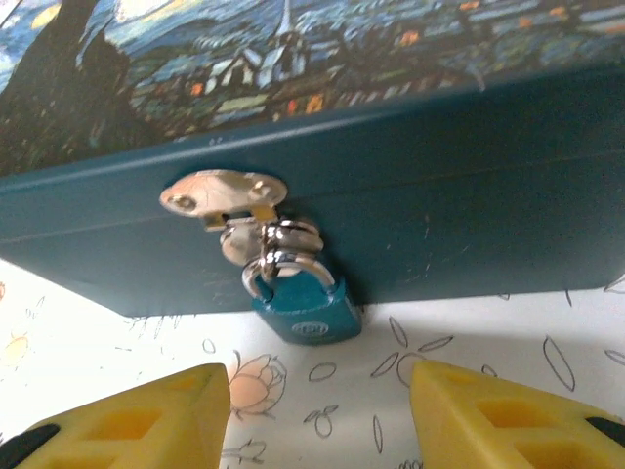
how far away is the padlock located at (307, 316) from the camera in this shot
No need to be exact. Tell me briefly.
Along the camera's viewing axis, the padlock located at (307, 316) is 10 centimetres out.

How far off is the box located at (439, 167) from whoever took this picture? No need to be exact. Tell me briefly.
The box located at (439, 167) appears at a camera distance of 6 centimetres.

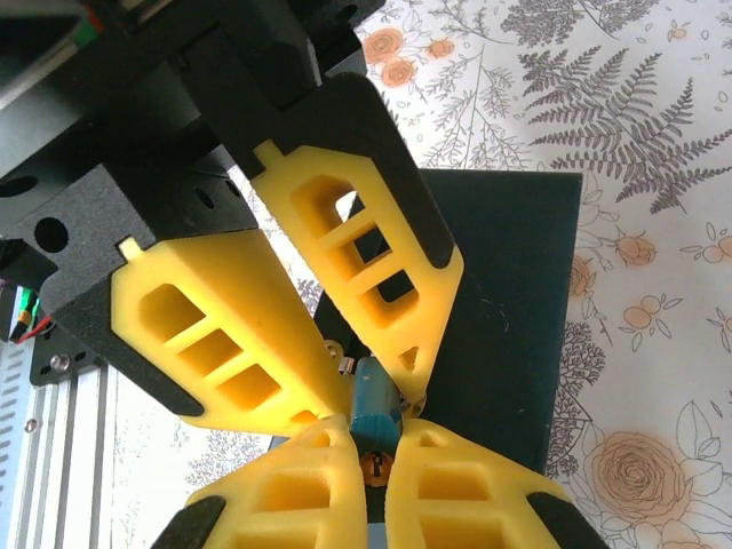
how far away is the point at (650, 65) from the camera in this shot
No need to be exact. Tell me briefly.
Along the camera's viewing axis, the point at (650, 65) is 29 centimetres out.

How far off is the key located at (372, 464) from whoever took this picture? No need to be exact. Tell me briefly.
The key located at (372, 464) appears at a camera distance of 8 centimetres.

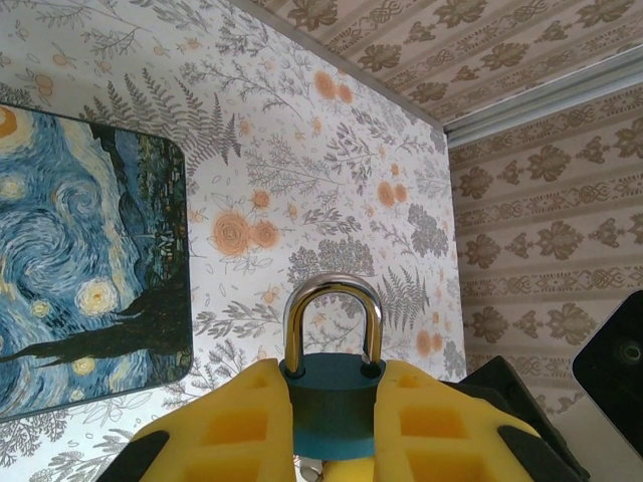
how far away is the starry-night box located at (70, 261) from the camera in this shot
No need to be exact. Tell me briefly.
Along the camera's viewing axis, the starry-night box located at (70, 261) is 23 centimetres out.

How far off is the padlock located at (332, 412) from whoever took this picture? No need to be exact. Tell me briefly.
The padlock located at (332, 412) appears at a camera distance of 8 centimetres.

